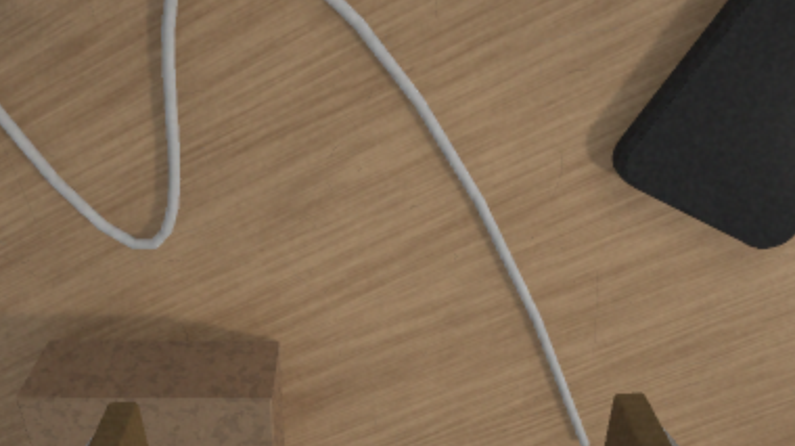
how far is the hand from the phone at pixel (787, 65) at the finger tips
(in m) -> 0.16
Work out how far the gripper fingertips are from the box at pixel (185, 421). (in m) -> 0.12
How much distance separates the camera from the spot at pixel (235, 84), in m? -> 0.20
